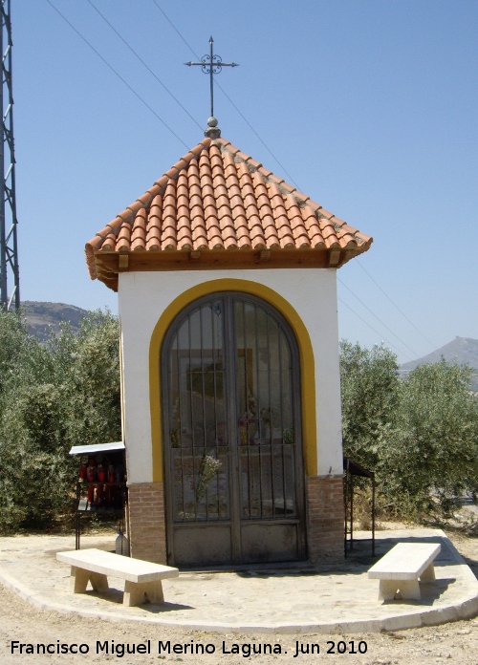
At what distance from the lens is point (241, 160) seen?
10.7 metres

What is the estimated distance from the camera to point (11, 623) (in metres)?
6.82

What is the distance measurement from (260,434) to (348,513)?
5.70 metres

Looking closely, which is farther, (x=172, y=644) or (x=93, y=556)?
(x=93, y=556)

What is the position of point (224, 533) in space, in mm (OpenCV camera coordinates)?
(-167, 2274, 9180)

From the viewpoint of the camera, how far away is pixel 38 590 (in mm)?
7789

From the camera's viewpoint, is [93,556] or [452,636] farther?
[93,556]

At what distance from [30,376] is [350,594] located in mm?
9456

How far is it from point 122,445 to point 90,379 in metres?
6.12

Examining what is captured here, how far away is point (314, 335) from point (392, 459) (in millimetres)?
5851

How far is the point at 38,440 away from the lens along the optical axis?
14617mm

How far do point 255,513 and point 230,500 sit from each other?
0.33m

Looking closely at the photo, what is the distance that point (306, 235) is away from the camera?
30.0 feet

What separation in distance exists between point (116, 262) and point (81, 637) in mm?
4168

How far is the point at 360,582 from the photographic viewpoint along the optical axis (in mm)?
8102

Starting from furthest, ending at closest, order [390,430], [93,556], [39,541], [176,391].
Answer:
[390,430] > [39,541] > [176,391] > [93,556]

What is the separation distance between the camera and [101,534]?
1312 centimetres

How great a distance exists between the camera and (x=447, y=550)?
9.74 m

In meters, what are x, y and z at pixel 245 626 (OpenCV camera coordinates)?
(0.05, 2.32, 6.41)

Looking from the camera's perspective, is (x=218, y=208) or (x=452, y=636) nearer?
(x=452, y=636)

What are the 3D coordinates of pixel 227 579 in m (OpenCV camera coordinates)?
(-0.12, 2.58, 8.49)

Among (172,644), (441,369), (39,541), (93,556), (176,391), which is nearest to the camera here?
(172,644)

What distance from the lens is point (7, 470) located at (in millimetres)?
13648
